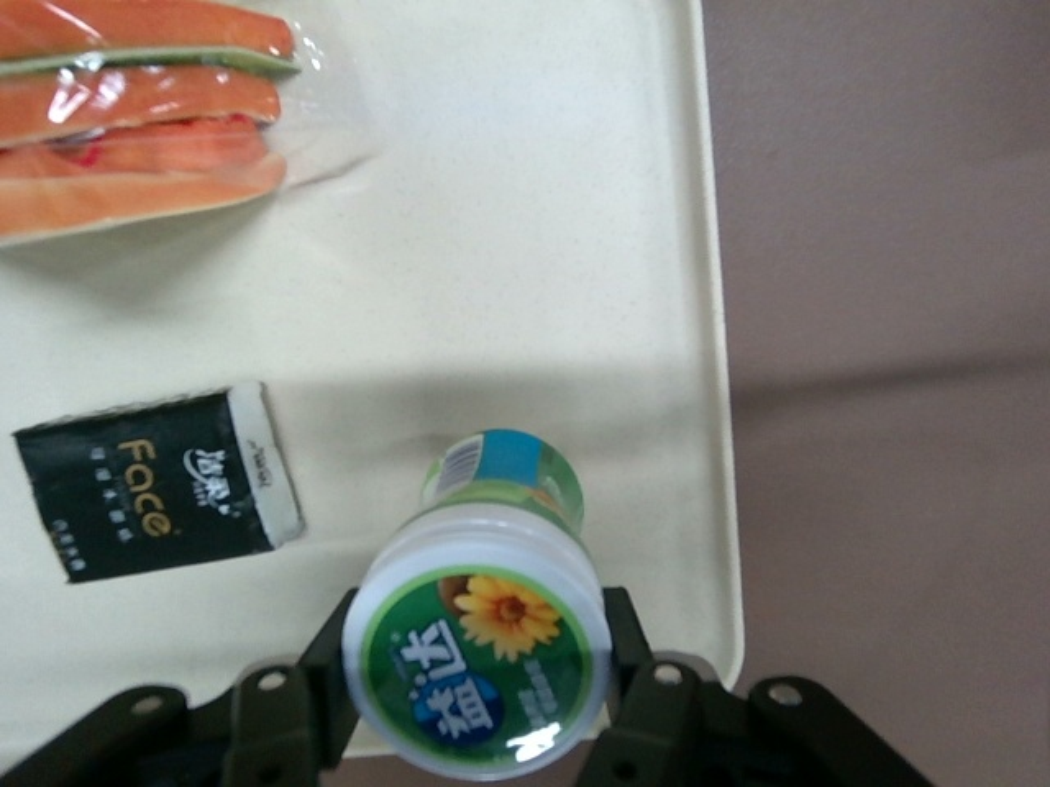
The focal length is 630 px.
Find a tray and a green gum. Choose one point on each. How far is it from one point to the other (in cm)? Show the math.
Tray: pixel (542, 246), depth: about 20.1 cm
Green gum: pixel (479, 656), depth: about 12.4 cm
Gap across the image: about 9.9 cm
Depth gap = 20.1 - 12.4 = 7.7 cm
Total distance = sqrt(gap across the image^2 + depth gap^2) = sqrt(9.9^2 + 7.7^2) = 12.5 cm
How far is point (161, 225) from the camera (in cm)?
20.5
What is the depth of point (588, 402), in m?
0.21
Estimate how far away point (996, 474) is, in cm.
21.3
